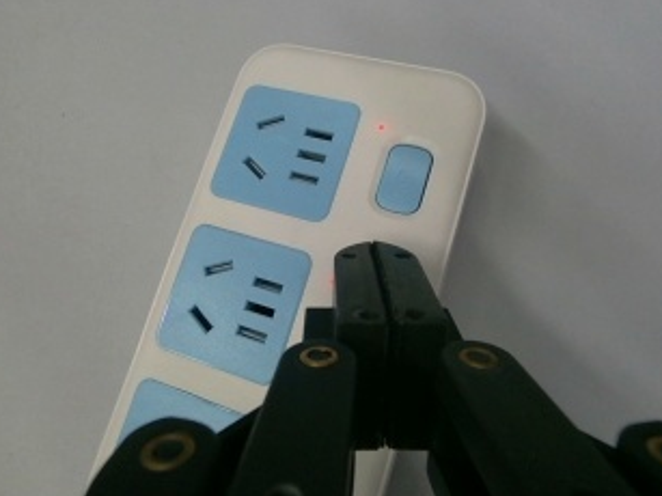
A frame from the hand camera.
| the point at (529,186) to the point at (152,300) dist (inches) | 5 |
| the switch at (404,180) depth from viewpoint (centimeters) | 12 |
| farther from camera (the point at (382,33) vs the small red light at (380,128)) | point at (382,33) |
